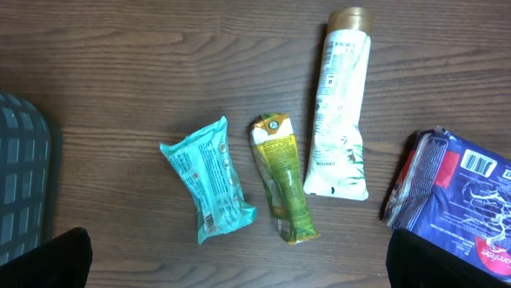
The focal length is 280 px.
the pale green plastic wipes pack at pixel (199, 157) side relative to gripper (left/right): left
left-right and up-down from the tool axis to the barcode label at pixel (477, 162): right by 24.5 centimetres, then down by 6.7 centimetres
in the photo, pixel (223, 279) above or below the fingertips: below
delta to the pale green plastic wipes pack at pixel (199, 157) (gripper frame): left by 3.9 centimetres, then down by 8.1 centimetres, then forward by 21.0 centimetres
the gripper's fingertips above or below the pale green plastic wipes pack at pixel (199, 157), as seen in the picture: below
